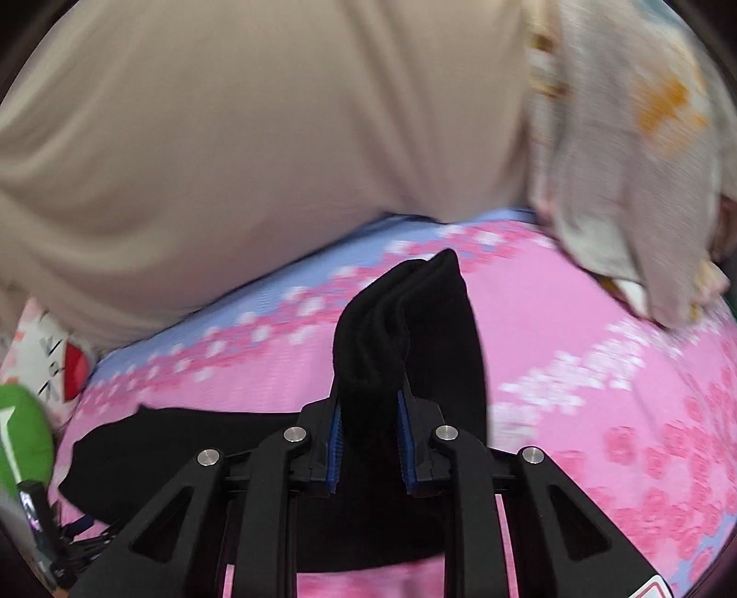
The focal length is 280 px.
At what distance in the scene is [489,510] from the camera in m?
0.048

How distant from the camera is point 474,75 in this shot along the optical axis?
276 mm

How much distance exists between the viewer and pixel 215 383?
0.364 metres

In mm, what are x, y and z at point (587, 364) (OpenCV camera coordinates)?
(212, 54, 212)

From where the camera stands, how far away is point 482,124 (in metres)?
0.331

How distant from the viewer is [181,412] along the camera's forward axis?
12.10 inches

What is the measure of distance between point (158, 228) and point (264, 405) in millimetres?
312

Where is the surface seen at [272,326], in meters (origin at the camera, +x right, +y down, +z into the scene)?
(-0.151, 0.028, 0.422)

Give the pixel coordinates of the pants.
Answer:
(401, 322)

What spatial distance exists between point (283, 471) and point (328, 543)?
170mm

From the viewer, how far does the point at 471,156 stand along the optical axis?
0.370 metres

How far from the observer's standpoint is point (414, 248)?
1.444 feet

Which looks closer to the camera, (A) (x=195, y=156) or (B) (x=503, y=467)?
(B) (x=503, y=467)

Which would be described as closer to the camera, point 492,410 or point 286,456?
point 286,456

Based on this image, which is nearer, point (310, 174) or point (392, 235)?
point (310, 174)

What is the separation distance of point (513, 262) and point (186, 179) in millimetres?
469

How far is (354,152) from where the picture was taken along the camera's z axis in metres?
0.360

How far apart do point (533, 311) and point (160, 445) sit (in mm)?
501
